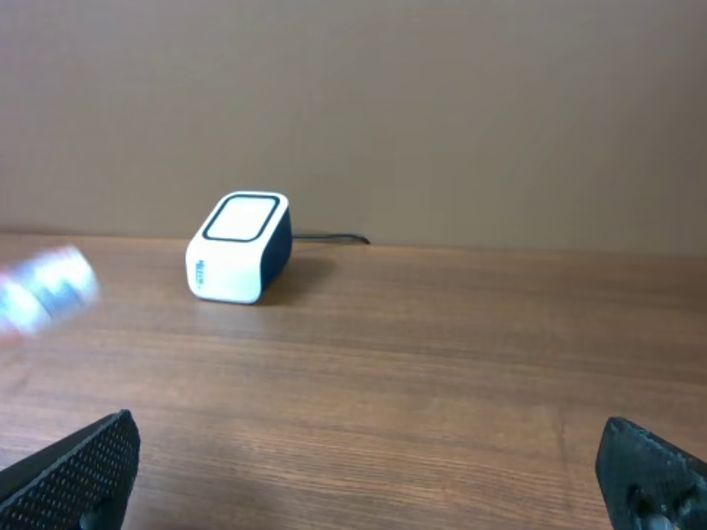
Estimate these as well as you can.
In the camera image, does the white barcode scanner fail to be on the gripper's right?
yes
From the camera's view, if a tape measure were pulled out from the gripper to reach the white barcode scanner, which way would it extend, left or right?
left
